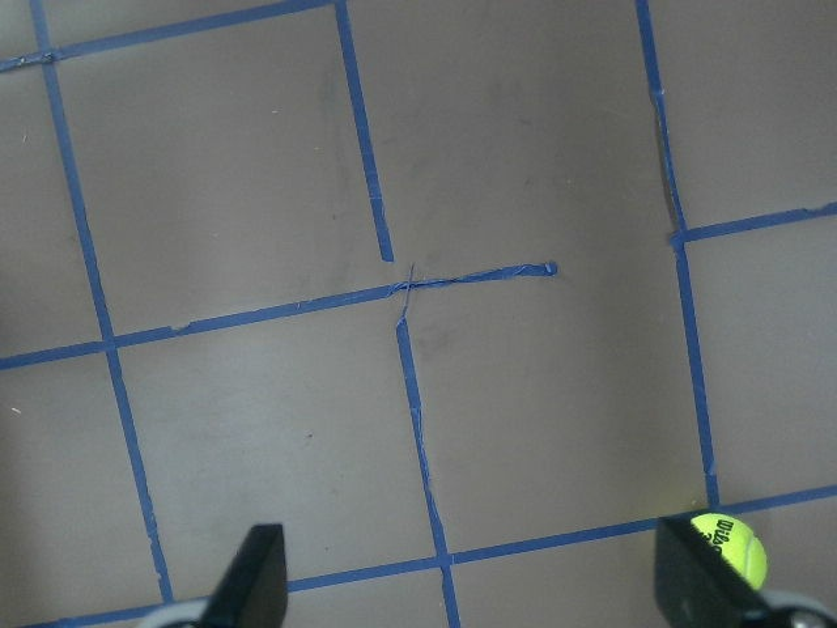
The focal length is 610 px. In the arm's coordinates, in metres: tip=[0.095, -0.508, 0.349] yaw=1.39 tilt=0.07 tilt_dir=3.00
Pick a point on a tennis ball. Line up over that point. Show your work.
Tennis ball: pixel (730, 537)
Where the gripper would land: (440, 372)
Error right in the picture ≈ 0.226 m
Error up in the picture ≈ -0.130 m
Picture right, in the arm's axes = (cos(yaw), sin(yaw)) = (cos(1.39), sin(1.39)) = (0.180, 0.984)
Picture up, in the arm's axes = (-sin(yaw), cos(yaw)) = (-0.984, 0.180)
Move = error right × picture right + error up × picture up = 0.226 × (0.180, 0.984) + (-0.130) × (-0.984, 0.180) = (0.169, 0.199) m
Target = tip + move = (0.095, -0.508) + (0.169, 0.199) = (0.264, -0.309) m
Distance to move = √(0.169² + 0.199²) = 0.261 m
Lined up to begin with (within 0.02 m)? 0.261 ≥ 0.02, so no
